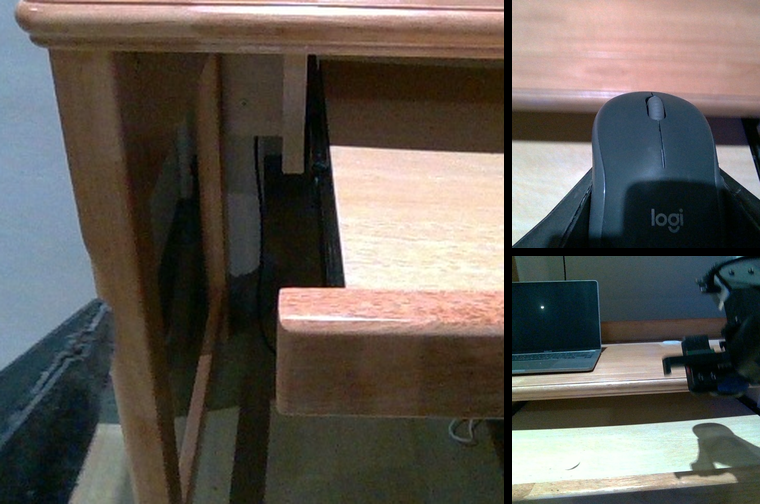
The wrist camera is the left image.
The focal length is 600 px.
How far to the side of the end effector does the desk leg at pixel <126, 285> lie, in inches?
4.6 inches to the left
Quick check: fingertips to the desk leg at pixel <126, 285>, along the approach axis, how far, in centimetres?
25.2 centimetres
